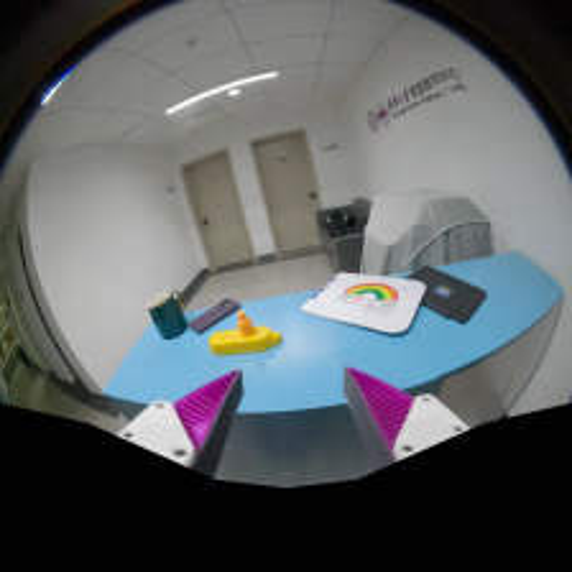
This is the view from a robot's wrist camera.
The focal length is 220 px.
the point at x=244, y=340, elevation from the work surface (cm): 3.2
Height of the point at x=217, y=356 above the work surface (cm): 0.0
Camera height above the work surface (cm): 32.3
